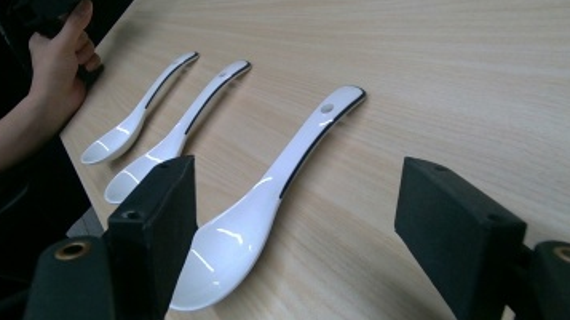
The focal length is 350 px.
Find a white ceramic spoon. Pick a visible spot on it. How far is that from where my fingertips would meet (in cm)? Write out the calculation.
Where the fingertips would meet: at (290, 173), depth ≈ 11.2 cm
White ceramic spoon: at (170, 141), depth ≈ 24.2 cm
Forward = object depth − fingertip depth = 24.2 − 11.2 = 13.0 cm
Right of the fingertips ≈ -7.3 cm
Down from the fingertips ≈ -1.5 cm
Straight-line distance = √(forward² + right² + down²) = √(13.0² + (-7.3)² + (-1.5)²) = 15.0 cm
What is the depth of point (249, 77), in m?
0.24
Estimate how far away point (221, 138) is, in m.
0.23
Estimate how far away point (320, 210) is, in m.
0.16
